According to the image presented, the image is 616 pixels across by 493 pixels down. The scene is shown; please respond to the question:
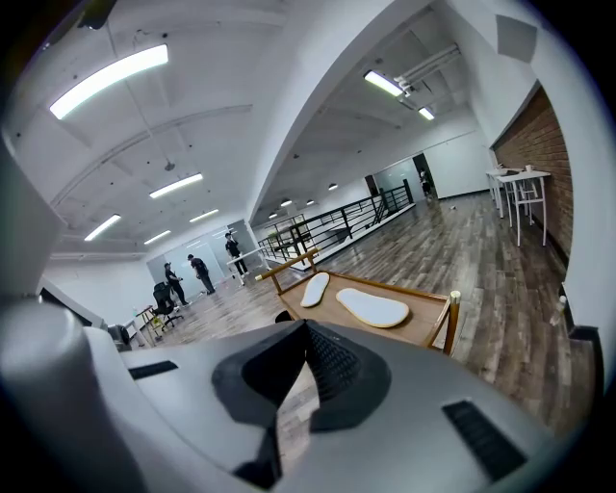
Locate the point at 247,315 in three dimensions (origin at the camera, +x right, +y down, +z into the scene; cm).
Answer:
(-91.8, 102.0, 208.1)

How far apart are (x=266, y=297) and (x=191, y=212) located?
17.846ft

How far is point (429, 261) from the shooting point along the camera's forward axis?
149.6 cm

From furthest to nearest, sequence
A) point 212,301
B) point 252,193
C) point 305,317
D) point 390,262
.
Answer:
point 252,193 → point 212,301 → point 390,262 → point 305,317

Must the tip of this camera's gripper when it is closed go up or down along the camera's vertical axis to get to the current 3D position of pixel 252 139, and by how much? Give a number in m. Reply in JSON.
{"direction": "up", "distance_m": 2.436}

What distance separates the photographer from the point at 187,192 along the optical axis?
3.99 metres

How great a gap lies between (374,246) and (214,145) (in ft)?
14.04

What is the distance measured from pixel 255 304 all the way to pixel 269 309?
0.48m

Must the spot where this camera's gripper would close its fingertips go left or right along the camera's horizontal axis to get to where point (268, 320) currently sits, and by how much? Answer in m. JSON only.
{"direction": "left", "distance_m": 0.498}

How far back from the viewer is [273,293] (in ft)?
8.45

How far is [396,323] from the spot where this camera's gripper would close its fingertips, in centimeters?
29.7

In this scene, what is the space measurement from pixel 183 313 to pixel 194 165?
4.18 meters

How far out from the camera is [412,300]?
1.135ft

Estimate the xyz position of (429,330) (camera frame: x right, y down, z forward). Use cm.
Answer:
(26.6, 17.5, 23.6)

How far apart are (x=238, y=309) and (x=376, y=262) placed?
2.53m

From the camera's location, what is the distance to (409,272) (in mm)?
1516

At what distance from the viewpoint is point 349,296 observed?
479mm

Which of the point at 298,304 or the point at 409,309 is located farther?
the point at 298,304

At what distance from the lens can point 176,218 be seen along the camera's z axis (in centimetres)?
478.8

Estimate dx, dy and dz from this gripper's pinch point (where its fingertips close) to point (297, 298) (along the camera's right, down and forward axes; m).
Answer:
(-0.032, 0.161, 0.513)

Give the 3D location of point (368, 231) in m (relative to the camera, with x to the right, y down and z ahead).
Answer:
(1.789, -0.539, 4.044)

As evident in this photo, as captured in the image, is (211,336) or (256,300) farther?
(256,300)

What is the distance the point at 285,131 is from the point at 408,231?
9.913 ft

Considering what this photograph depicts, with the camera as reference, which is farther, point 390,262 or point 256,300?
point 256,300

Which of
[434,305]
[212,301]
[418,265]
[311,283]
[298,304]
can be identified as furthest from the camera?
[212,301]

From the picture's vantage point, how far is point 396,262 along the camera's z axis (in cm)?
187.9

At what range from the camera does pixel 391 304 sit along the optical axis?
0.34 meters
